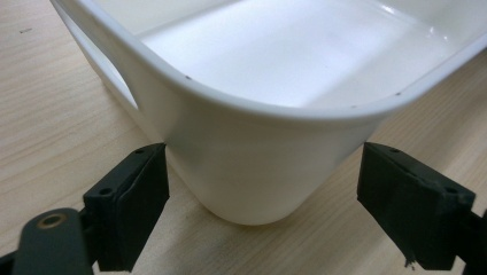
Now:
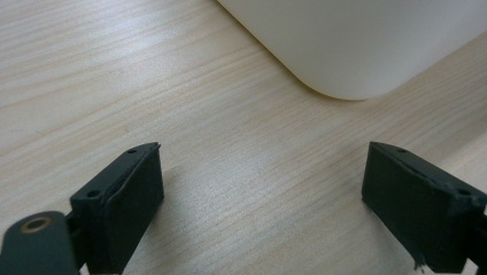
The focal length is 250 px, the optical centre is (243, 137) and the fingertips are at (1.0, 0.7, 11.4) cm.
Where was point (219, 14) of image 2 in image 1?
[124, 115]
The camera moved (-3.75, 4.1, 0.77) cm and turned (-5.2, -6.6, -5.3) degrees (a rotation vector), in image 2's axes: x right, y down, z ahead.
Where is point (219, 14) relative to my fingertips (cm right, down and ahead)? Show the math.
In image 1: (124, 115)
Lens distortion: small
With the camera's turn undone = (124, 115) rotated by (5.2, 6.6, 5.3) degrees = (160, 84)
Parallax in y = 84 − 14 = 70 px
Pixels from centre = 84 − 137 = -53 px
Depth = (focal length × move down − pixels from centre × move ahead) / parallax = (250 × 4.1 − (-53) × 0.77) / 70 = (1025 − (-40.81)) / 70 = 1065.81 / 70 = 15.2 cm
Right of the camera = (x − centre x) × depth / focal length = (219 − 243) × 15.2 / 250 = -1.5 cm
Down from the camera = (y − centre y) × depth / focal length = (14 − 137) × 15.2 / 250 = -7.5 cm
From the fingertips = (right, down, depth) − fingertips = (-1.5, -7.5, 15.2) − (1.0, 0.7, 11.4) = (-2.5, -8.2, 3.8) cm
Between the fingers? no
